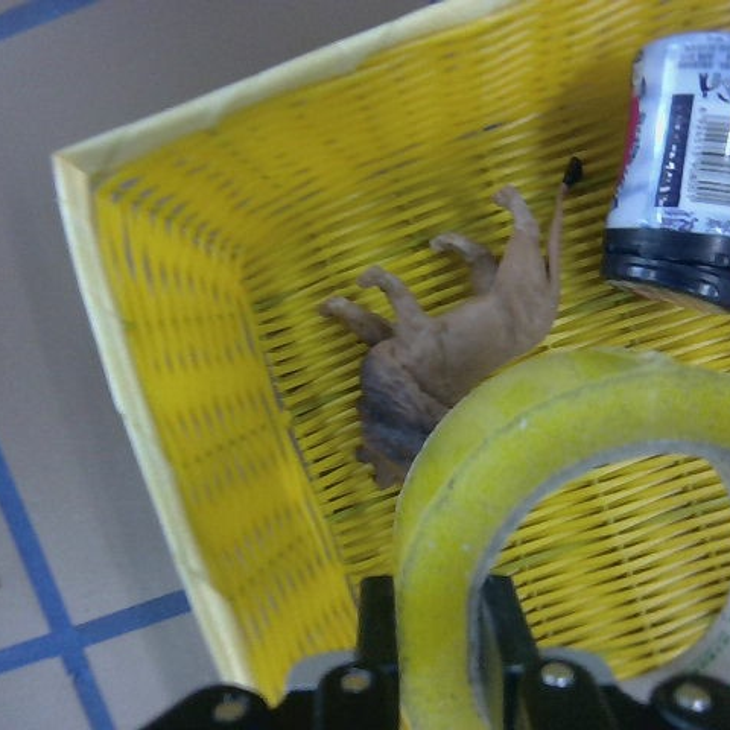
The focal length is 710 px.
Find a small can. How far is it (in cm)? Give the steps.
Position in the image: (692, 151)
Endpoints: (671, 298), (720, 32)
Size in the image = √((720 - 671)² + (298 - 32)²) = 270 px
Real size ≈ 8.3 cm
Depth = focal length × real size / size in the image = 710 × 8.3 / 270 = 21.8 cm
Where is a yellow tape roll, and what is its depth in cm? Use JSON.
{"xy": [609, 517], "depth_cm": 27.6}
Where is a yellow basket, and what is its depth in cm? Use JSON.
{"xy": [168, 443], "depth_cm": 22.4}
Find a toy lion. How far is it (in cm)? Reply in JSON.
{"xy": [458, 336], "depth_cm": 24.2}
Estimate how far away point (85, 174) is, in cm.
22.1
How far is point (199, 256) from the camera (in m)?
0.259
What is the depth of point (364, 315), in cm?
26.9
